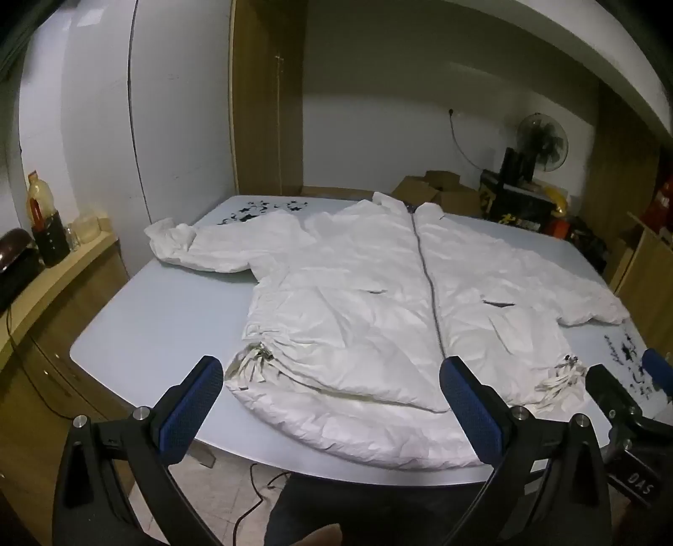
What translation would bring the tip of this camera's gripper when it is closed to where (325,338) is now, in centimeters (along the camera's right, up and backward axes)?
(-0.8, -4.2, -20.3)

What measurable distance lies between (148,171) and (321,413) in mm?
767

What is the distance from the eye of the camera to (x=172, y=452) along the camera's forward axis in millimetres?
61

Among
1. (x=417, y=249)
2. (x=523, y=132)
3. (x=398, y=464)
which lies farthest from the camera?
(x=523, y=132)

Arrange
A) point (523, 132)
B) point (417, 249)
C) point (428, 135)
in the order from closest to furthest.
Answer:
point (417, 249) → point (523, 132) → point (428, 135)

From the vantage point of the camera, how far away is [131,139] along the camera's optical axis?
1.561 ft

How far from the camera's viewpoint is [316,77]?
63.00 inches

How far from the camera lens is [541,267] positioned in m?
0.51

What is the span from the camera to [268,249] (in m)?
0.57

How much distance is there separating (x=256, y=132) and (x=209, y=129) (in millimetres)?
415

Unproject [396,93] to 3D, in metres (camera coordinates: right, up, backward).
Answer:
(0.488, 1.405, -1.566)

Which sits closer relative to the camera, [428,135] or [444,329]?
[444,329]

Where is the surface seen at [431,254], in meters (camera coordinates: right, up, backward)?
(0.210, 0.053, -0.525)

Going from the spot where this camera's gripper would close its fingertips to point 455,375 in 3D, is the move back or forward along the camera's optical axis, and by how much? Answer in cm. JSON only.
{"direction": "back", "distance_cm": 3.2}

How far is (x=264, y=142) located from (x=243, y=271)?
1051 mm

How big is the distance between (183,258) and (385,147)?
5.903ft

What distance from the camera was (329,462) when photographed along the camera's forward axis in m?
0.26

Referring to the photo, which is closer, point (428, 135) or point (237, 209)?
point (237, 209)

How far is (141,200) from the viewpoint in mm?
587

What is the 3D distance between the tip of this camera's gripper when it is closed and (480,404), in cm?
7.8

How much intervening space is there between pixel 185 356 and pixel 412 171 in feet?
6.61

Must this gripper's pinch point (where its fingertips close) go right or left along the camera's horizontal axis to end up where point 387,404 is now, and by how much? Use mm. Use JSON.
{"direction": "right", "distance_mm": 66}

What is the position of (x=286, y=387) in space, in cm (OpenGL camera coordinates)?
(-5.8, -13.5, -30.4)

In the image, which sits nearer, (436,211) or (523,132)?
(436,211)

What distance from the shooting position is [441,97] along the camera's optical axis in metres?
1.49

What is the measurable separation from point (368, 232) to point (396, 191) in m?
1.19

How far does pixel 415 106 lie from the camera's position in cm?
158.8
